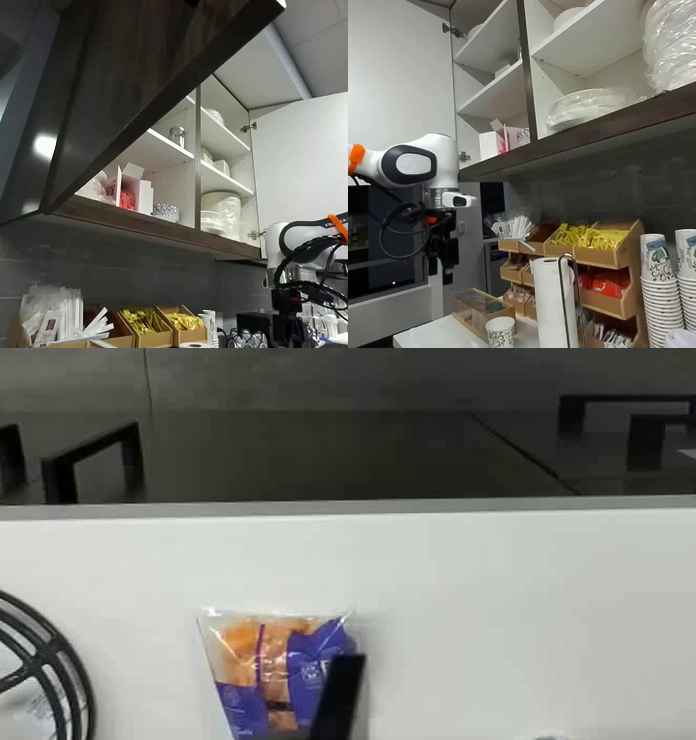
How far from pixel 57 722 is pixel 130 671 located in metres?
0.05

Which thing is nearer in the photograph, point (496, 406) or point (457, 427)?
point (457, 427)

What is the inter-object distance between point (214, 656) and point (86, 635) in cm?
7.7

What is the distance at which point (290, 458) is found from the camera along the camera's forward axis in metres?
0.93

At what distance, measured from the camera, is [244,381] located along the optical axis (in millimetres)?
1288

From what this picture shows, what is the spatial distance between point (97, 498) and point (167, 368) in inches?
28.65

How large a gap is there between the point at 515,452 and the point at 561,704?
1.770 feet

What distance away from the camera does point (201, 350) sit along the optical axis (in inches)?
50.22

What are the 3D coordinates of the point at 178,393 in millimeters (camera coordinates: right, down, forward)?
(-266, -236, 1293)

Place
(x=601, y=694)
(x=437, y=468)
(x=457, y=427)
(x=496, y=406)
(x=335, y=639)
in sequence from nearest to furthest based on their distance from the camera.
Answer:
1. (x=335, y=639)
2. (x=601, y=694)
3. (x=437, y=468)
4. (x=457, y=427)
5. (x=496, y=406)

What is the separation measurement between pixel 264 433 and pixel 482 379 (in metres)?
0.41

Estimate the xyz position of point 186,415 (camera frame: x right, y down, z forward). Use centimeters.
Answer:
(-23.9, -19.1, 121.8)

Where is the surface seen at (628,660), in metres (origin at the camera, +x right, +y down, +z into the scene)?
(0.178, 0.073, 0.471)

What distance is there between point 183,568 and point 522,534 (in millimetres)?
197

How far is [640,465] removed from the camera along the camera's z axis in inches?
34.31

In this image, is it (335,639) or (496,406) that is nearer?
(335,639)

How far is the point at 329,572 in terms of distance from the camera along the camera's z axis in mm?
457

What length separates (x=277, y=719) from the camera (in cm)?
45.4

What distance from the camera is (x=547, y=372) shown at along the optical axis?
127.3 cm

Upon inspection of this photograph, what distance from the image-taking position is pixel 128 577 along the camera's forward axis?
460mm

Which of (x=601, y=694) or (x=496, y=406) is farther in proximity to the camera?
(x=496, y=406)

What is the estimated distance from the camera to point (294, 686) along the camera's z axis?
0.45 metres

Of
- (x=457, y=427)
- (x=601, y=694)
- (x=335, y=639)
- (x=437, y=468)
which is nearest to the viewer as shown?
(x=335, y=639)
